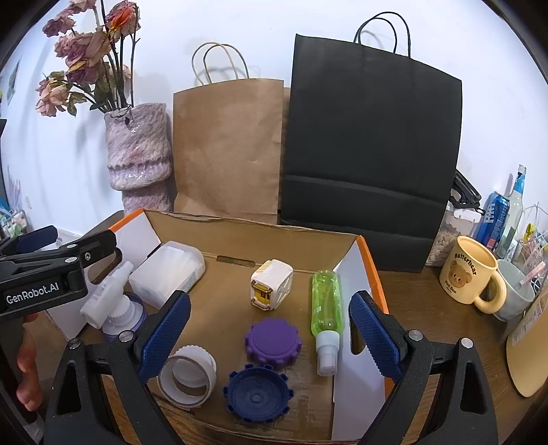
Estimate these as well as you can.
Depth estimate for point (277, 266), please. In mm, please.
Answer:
233 millimeters
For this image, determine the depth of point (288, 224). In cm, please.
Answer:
29.1 centimeters
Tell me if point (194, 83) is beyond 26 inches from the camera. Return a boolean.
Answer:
false
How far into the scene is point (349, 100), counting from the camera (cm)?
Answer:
20.6 centimeters
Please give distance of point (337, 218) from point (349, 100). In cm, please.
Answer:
15.7 centimeters
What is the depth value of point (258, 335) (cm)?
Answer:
17.8 centimeters
